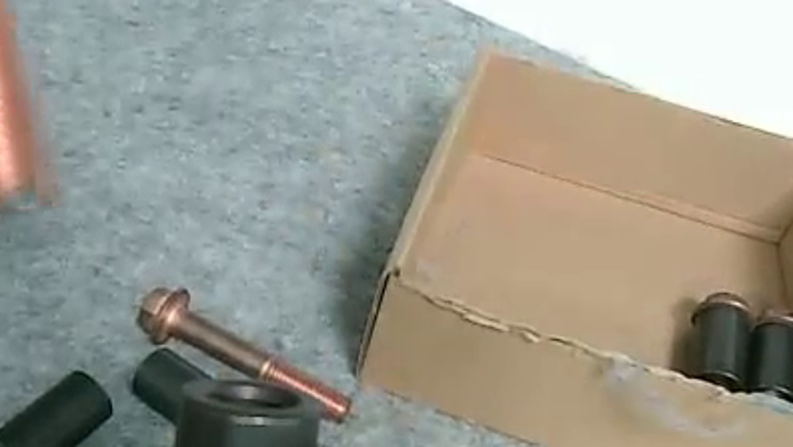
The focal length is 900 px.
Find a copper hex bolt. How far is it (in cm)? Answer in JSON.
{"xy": [165, 317], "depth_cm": 29.2}
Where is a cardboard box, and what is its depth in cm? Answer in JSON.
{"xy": [583, 207], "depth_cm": 37.9}
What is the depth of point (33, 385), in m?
0.279
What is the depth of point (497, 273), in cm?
34.2
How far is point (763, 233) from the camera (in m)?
0.376
